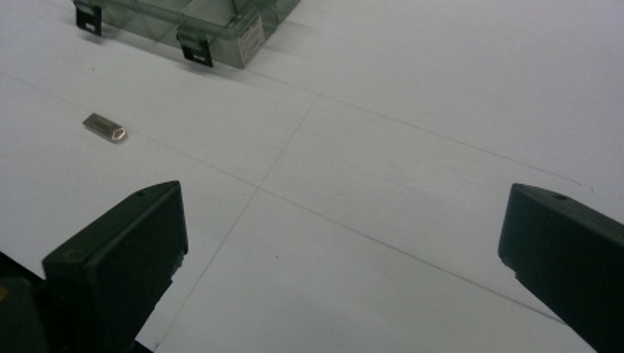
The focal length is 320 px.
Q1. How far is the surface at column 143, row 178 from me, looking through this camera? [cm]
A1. That's 22.2 centimetres.

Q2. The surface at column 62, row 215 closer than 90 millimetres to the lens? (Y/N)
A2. N

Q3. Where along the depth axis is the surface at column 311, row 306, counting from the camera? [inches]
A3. It's about 7.0 inches away.

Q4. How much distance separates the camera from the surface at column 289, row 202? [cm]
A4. Depth: 20.9 centimetres.

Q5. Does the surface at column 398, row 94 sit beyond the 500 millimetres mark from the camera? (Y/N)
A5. N

